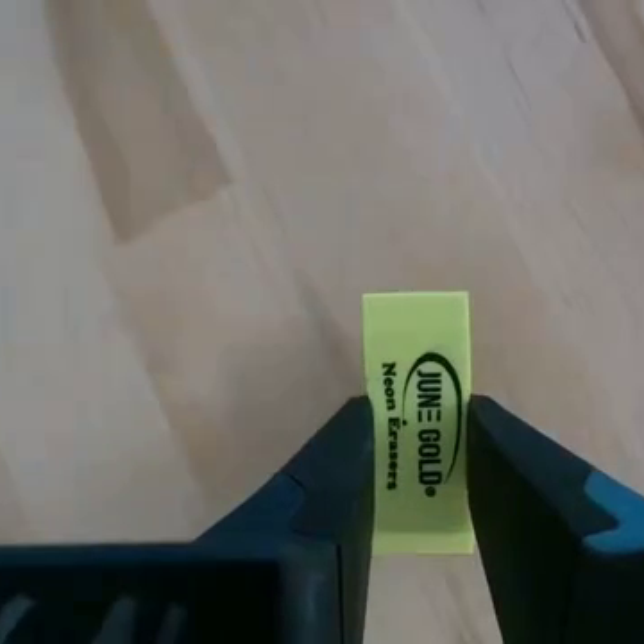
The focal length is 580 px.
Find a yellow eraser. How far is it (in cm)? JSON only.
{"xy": [417, 322], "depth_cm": 10.3}
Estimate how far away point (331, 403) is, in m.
0.127
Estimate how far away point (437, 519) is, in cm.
9.9
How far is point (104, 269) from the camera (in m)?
0.134
